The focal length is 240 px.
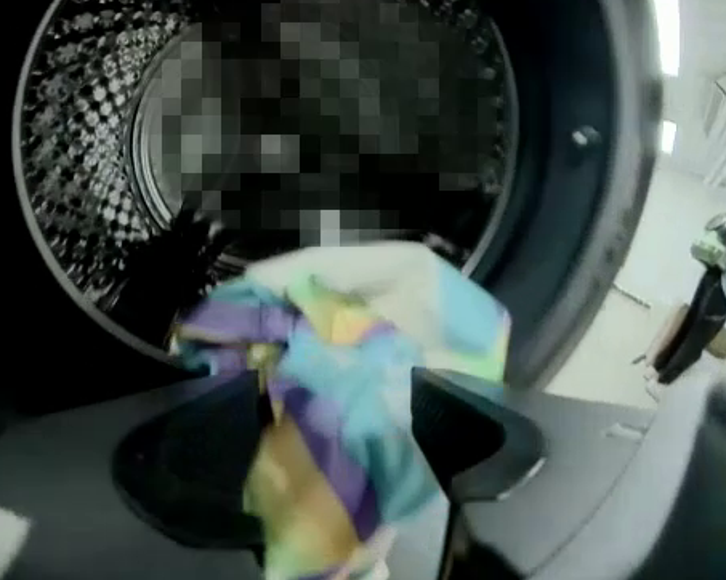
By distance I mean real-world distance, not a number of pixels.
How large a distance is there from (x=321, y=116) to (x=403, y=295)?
424 mm

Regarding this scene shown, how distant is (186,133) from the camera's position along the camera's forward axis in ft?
1.013

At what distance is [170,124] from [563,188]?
552 mm

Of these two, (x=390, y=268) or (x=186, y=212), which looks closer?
(x=390, y=268)

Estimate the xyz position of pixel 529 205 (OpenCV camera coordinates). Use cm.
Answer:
(13.2, -6.2, 16.4)

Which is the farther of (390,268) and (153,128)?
(153,128)

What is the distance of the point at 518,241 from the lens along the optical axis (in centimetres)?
17.4

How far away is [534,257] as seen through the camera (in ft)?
0.532

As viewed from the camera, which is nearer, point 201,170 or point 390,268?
point 390,268

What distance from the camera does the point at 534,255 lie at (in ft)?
0.532

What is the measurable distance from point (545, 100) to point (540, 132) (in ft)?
0.080

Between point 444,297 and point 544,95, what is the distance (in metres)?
0.169

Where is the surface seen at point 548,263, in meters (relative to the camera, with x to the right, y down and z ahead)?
(0.134, -0.015, 0.152)

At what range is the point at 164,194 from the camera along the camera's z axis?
345 mm

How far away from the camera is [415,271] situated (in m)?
0.119

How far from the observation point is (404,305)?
0.123 metres

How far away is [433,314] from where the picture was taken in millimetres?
120
